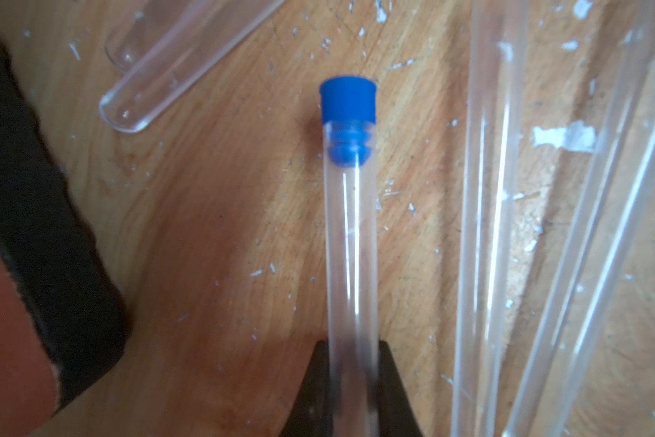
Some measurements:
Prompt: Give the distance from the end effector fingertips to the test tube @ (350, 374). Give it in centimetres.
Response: ~1.5 centimetres

